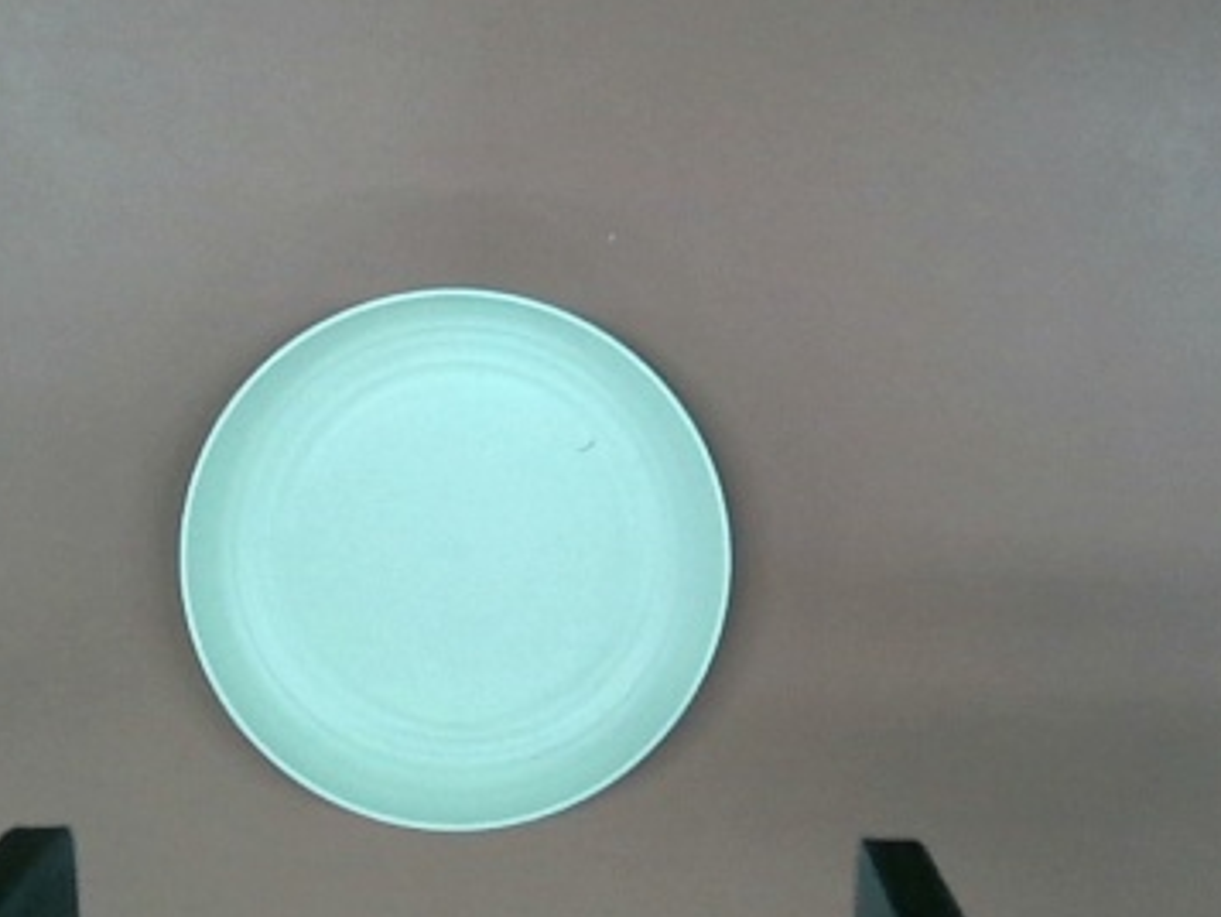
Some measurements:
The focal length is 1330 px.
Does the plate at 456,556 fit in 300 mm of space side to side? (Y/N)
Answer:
Y
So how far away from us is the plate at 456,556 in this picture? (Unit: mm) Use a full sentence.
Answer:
In this image, the depth of the plate at 456,556 is roughly 561 mm.
